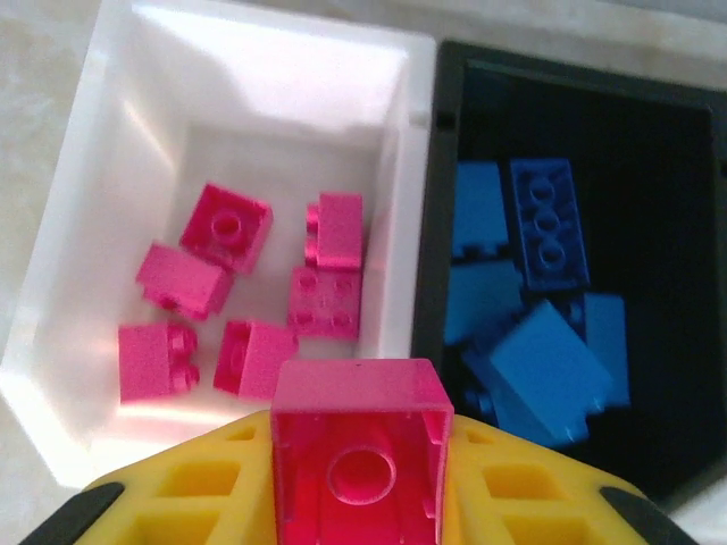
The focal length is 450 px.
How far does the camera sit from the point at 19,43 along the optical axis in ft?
0.757

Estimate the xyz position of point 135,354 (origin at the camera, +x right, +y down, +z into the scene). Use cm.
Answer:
(-8.8, 3.1, 17.8)

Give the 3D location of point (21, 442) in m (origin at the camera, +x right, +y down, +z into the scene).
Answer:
(-0.150, 0.074, 0.197)

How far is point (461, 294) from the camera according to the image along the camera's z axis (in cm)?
19.4

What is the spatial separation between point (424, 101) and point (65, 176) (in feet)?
0.408

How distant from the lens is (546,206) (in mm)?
218

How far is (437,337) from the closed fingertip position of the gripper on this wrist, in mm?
60

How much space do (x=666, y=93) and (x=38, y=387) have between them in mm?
247

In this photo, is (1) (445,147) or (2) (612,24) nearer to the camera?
(1) (445,147)

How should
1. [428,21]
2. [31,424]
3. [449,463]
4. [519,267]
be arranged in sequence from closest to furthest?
[449,463]
[31,424]
[519,267]
[428,21]

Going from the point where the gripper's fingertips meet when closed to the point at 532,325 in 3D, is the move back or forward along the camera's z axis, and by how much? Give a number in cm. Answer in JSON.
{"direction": "forward", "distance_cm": 6.8}

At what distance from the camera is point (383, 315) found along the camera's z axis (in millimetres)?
146

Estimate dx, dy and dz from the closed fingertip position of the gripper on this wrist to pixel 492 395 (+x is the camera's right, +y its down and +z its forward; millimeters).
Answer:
(56, 16, 93)

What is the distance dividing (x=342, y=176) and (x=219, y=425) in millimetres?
136

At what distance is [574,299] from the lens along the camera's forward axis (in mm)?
205

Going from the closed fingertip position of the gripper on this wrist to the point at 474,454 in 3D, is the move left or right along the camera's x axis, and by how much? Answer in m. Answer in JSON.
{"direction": "right", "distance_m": 0.019}

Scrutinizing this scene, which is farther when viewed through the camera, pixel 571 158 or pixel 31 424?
pixel 571 158

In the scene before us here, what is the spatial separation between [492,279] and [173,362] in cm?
13.9

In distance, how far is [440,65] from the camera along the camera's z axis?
0.535ft

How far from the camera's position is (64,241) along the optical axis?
0.465 ft

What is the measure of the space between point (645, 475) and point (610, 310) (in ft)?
0.223

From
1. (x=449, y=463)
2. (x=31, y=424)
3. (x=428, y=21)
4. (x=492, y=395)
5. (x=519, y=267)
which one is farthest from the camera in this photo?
(x=428, y=21)

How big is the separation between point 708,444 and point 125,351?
218 mm

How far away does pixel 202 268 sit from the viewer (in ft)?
0.610

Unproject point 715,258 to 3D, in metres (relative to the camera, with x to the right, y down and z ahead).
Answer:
(0.130, -0.006, 0.160)

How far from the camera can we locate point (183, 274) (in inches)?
7.28

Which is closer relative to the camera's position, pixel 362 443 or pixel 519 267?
pixel 362 443
